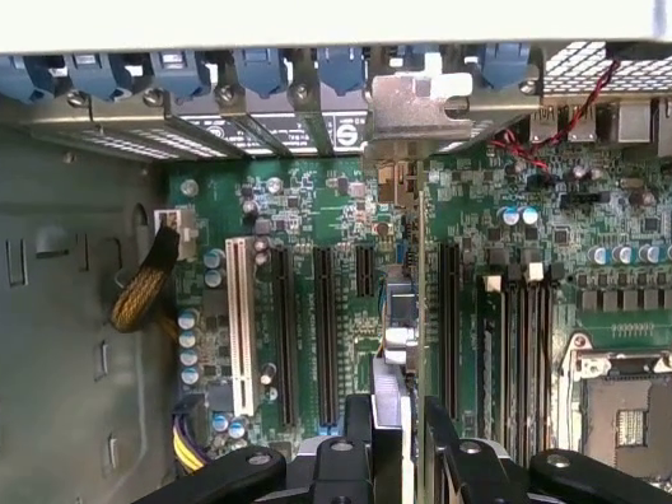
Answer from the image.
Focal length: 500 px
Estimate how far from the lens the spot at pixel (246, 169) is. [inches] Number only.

9.7

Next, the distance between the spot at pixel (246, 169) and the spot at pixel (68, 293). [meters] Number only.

0.102

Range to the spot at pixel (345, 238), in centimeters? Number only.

24.8

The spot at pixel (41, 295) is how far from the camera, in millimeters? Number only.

160

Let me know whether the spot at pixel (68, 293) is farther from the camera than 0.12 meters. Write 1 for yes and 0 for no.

1

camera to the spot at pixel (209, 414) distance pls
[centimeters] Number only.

25.4

